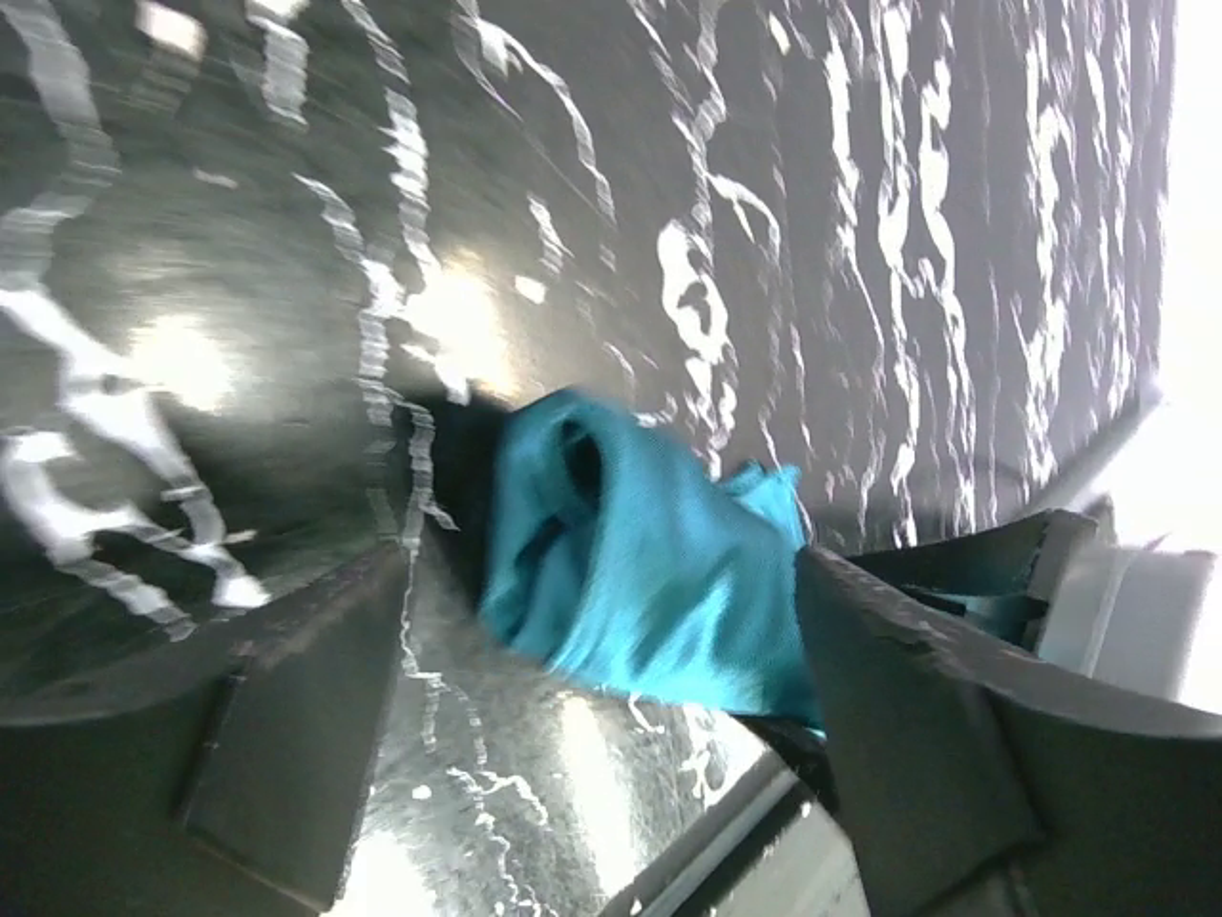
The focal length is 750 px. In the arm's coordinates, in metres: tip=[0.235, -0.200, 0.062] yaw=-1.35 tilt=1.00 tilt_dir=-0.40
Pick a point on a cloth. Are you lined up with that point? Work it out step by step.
Cloth: at (642, 574)
Where the gripper would land if it went straight down: (461, 521)
Offset right in the picture ~ 0.029 m
Offset up in the picture ~ -0.011 m
Picture right, in the arm's axes = (cos(yaw), sin(yaw)) = (cos(-1.35), sin(-1.35)) = (0.219, -0.976)
Picture up, in the arm's axes = (-sin(yaw), cos(yaw)) = (0.976, 0.219)
Move = offset right * picture right + offset up * picture up = 0.029 * (0.219, -0.976) + (-0.011) * (0.976, 0.219) = (-0.004, -0.031) m
Goal = tip + move = (0.235, -0.200) + (-0.004, -0.031) = (0.231, -0.231) m
Distance to move = sqrt((-0.004)**2 + (-0.031)**2) = 0.031 m
Lined up (within 0.02 m)? 0.031 >= 0.02, so no
